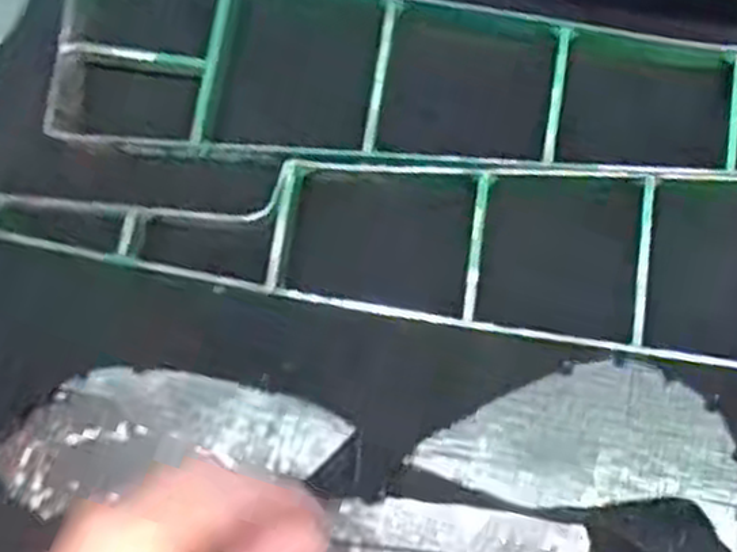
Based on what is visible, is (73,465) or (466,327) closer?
(466,327)

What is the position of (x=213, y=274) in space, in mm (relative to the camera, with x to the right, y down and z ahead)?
(-76, -1, 511)

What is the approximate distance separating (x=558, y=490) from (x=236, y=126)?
0.804 ft

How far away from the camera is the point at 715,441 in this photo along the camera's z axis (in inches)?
18.39

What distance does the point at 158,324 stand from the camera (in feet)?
1.712

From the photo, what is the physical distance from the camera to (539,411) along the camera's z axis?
1.585ft

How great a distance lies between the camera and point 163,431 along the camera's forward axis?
536mm

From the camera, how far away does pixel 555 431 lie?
0.482m

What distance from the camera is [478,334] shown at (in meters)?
0.473

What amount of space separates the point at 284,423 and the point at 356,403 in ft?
0.166

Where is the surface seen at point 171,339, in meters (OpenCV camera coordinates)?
(-0.098, 0.032, 0.521)

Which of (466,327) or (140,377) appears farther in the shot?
(140,377)

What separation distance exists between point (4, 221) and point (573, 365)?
0.941 ft

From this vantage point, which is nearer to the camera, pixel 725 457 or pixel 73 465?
pixel 725 457

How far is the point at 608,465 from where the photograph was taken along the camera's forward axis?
0.476m

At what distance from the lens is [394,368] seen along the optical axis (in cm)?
48.4

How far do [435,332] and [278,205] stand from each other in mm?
98

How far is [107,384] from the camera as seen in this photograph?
1.743 ft

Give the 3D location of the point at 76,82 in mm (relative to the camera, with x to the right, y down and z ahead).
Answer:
(-146, -99, 527)

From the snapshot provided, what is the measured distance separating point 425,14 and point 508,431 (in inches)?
8.42

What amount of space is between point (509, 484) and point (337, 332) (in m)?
0.113
